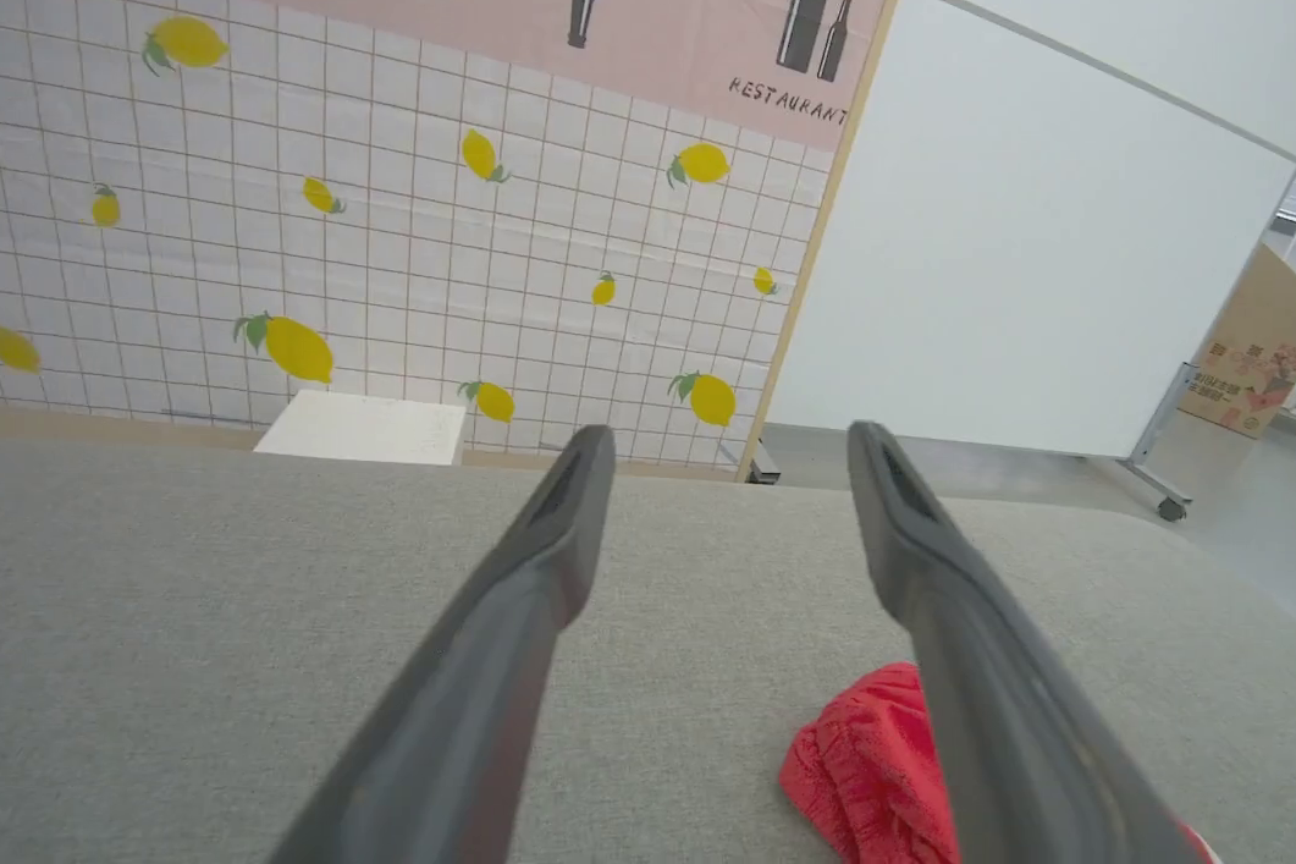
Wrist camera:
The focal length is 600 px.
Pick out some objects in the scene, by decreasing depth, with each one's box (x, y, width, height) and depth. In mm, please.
1. white board: [254, 389, 214, 77], 766 mm
2. red cloth: [779, 664, 180, 200], 218 mm

